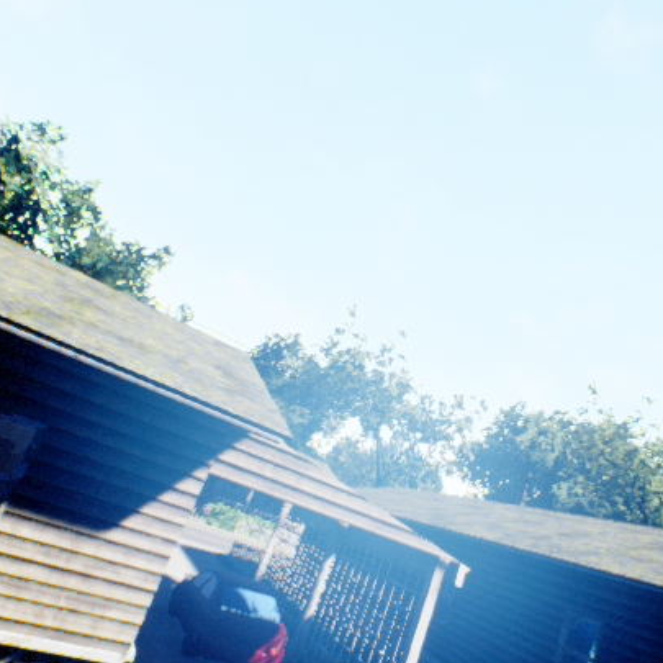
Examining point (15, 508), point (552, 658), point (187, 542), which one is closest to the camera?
point (15, 508)

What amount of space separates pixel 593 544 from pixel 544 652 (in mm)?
2793

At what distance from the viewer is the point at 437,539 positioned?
15762 millimetres

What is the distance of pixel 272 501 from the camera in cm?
6085

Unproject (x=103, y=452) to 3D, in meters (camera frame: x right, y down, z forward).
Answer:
(-3.04, 1.71, 7.46)

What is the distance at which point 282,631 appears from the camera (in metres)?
10.9

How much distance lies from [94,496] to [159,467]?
87 cm

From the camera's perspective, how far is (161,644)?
1112cm

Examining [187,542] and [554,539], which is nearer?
[554,539]

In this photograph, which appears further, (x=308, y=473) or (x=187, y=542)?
(x=187, y=542)

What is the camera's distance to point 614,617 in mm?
9336

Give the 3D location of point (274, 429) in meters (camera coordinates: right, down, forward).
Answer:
(-0.73, 1.35, 7.01)

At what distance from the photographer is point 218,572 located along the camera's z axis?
12.6m

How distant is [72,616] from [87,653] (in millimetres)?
520

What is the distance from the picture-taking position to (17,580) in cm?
681

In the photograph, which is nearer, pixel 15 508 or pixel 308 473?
pixel 15 508

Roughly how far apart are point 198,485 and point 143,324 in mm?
3599

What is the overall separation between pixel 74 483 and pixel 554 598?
1009 cm

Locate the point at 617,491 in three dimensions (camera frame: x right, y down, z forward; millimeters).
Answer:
(34837, 19588, 57639)

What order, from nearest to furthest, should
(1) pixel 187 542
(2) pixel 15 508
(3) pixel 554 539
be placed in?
1. (2) pixel 15 508
2. (3) pixel 554 539
3. (1) pixel 187 542

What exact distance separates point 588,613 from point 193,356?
9.59 metres

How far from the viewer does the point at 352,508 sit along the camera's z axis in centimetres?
856

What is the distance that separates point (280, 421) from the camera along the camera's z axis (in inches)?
304
